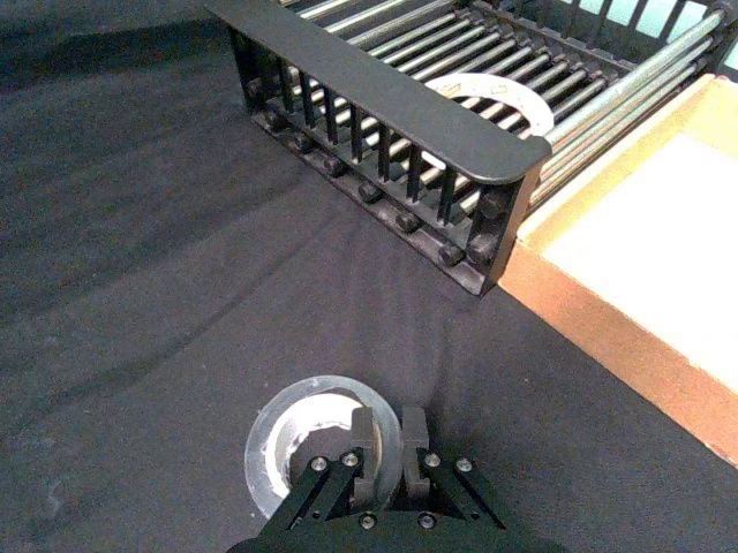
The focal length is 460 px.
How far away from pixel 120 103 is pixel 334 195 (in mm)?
201

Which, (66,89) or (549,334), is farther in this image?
(66,89)

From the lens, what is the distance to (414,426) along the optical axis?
0.167m

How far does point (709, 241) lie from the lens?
0.254 m

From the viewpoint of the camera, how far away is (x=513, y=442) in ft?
0.629

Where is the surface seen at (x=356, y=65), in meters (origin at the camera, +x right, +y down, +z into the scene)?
(-0.007, -0.099, 0.206)

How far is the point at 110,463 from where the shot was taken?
0.623ft

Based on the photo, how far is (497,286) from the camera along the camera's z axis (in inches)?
9.41

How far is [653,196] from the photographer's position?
27.5 centimetres

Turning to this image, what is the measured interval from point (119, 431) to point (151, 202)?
14.5 centimetres

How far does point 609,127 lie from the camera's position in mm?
233

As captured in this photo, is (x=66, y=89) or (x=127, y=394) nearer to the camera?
(x=127, y=394)

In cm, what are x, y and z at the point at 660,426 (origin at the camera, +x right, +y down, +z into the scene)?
(12.4, 6.2, 19.4)

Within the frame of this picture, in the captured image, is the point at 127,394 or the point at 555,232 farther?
the point at 555,232

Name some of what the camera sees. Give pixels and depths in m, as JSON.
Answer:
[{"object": "silver tape", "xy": [301, 431], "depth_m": 0.185}]

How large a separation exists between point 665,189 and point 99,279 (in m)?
0.337

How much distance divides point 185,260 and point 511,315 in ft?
0.587

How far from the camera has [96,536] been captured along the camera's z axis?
0.174 metres
